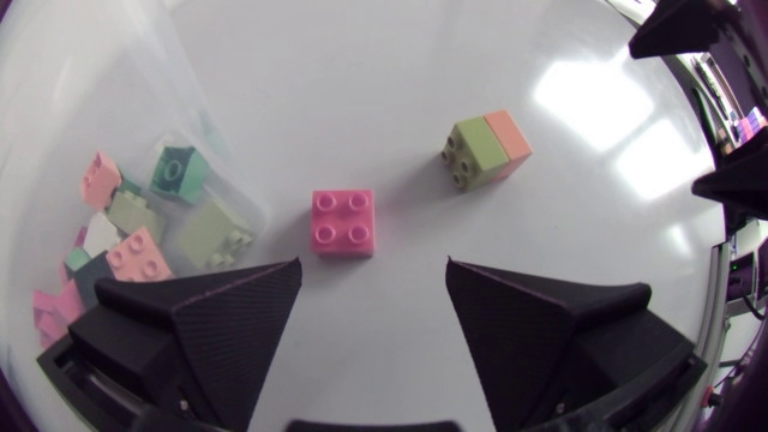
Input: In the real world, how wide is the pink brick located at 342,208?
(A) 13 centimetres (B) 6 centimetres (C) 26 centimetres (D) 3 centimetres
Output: (D)
